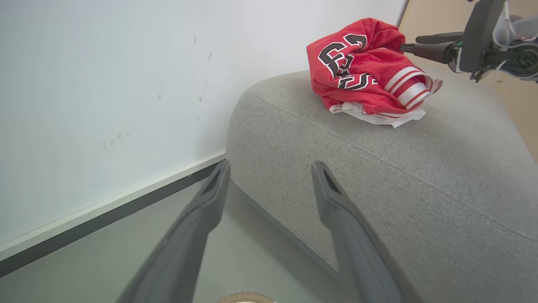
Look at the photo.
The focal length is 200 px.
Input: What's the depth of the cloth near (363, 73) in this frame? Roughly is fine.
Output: 11 in
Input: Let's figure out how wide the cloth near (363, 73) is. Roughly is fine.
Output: 7 in
